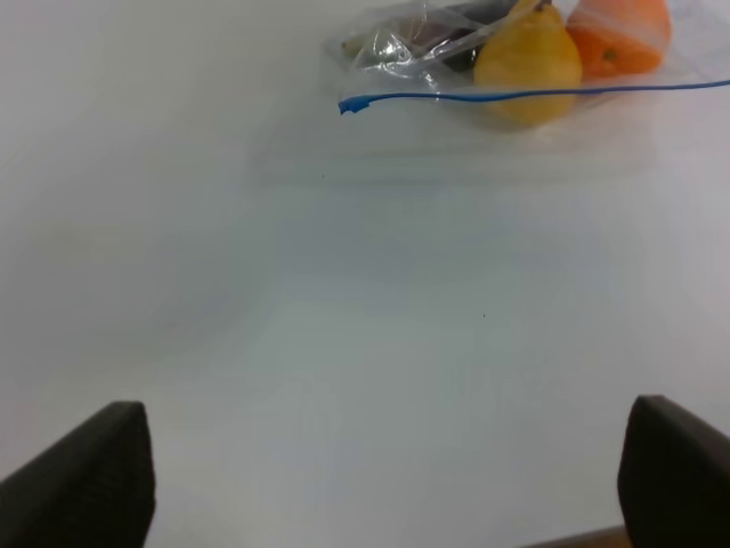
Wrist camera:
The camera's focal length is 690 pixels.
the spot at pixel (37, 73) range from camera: 54.1 cm
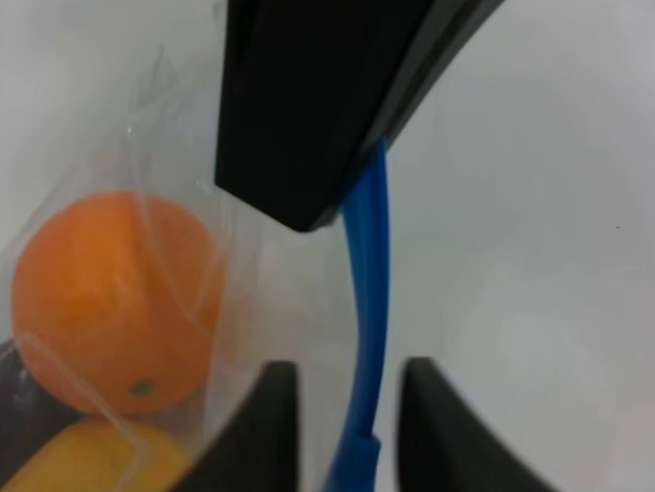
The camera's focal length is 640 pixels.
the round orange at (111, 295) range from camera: 21.3 cm
